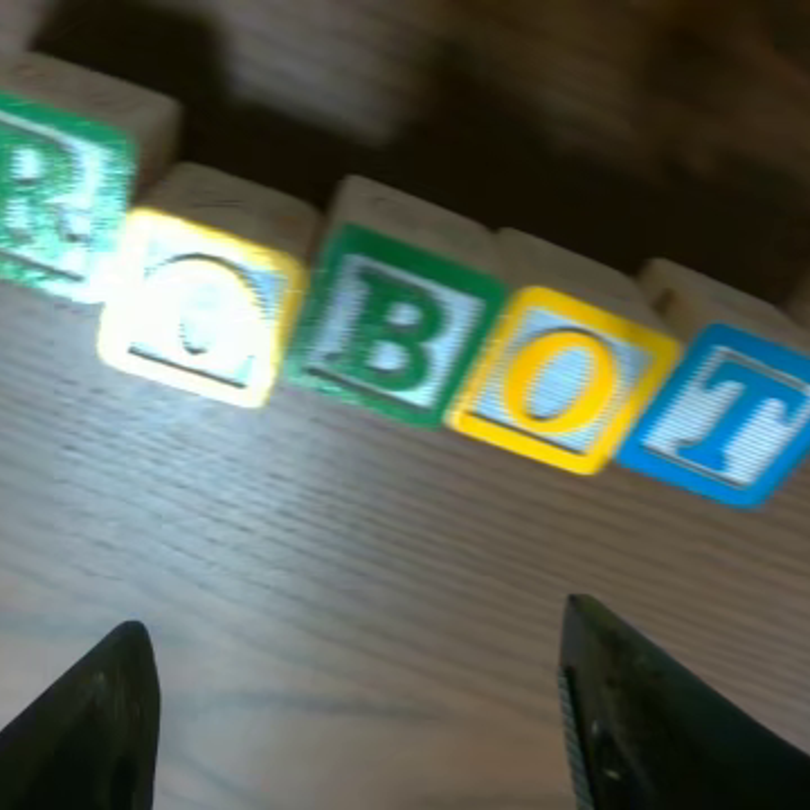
Putting the green-faced cube @ 55,136 and the yellow-faced cube @ 579,356 in a lunchbox without changing their sideways order in the image, on which side does the green-faced cube @ 55,136 end up: right or left?
left
If the camera were rotated 180 degrees about its viewing axis, would the green-faced cube @ 55,136 appear to the left of the gripper?
no
If the yellow-faced cube @ 579,356 were slid sideways to the nearer side edge of the photo, which edge would it reach, right or left?
right
